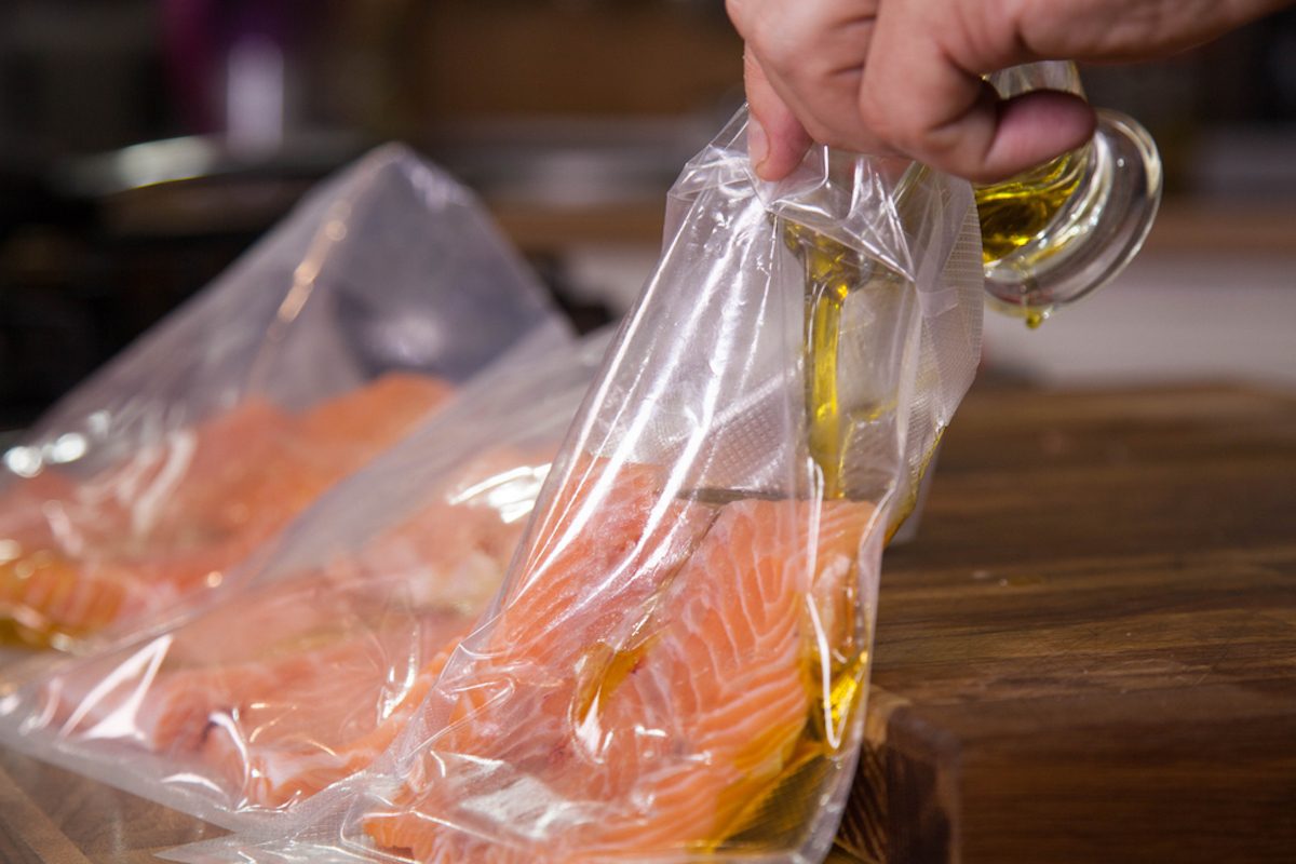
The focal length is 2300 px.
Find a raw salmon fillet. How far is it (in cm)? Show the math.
Location: (309, 655)
Edge pixels: (86, 744), (545, 463)
Size in the image = √((545 − 86)² + (744 − 463)²) = 538 px
Actual size ≈ 15.5 cm
Depth = focal length × actual size ÷ size in the image = 2300 × 15.5 ÷ 538 = 66.3 cm
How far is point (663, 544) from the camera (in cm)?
58.2
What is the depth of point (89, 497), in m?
0.834
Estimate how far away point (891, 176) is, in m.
0.586
